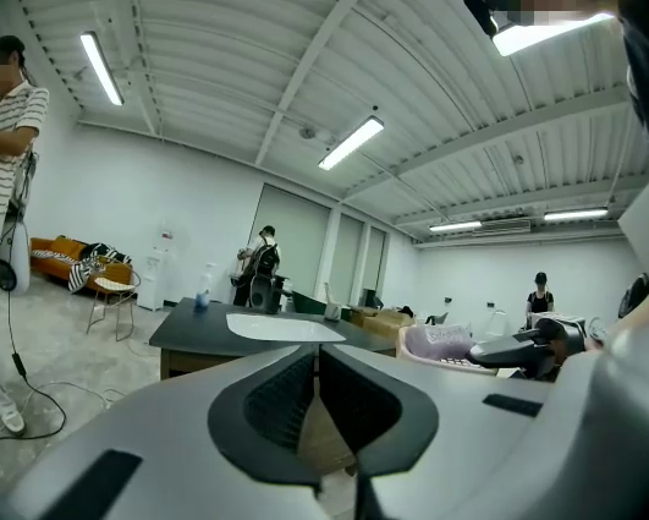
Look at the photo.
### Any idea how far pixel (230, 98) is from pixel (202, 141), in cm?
It comes to 117.4 cm.

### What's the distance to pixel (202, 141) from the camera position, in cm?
Looks like 242.5 cm.

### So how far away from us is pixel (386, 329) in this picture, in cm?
The camera is 279.9 cm from pixel (386, 329).

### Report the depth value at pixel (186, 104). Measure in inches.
About 66.3 in from the camera.

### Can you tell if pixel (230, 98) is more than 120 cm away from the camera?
Yep.

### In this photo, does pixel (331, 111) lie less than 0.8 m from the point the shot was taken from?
Nope.

